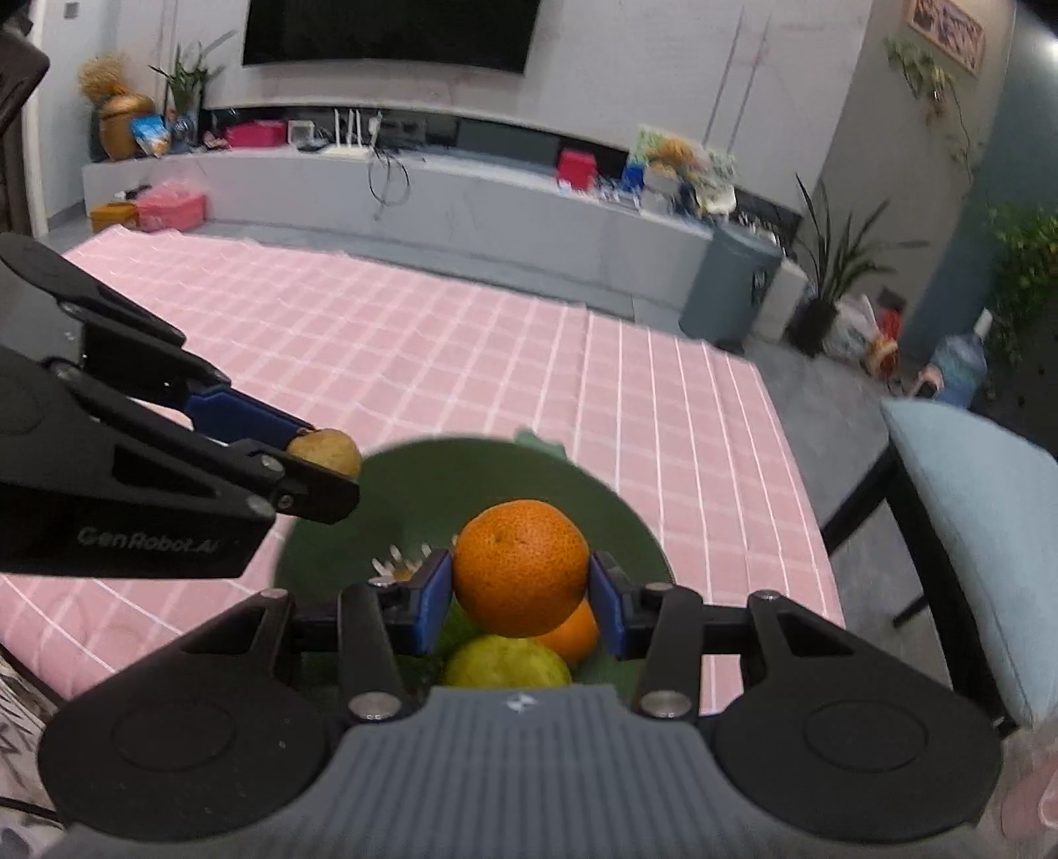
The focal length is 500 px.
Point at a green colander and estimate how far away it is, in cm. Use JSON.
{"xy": [420, 490], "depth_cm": 29.1}
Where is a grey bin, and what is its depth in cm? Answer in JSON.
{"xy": [740, 263], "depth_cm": 134.0}
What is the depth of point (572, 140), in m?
1.628
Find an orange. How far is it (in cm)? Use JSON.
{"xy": [520, 559], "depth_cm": 13.6}
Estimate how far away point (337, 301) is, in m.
0.538
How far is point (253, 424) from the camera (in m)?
0.159
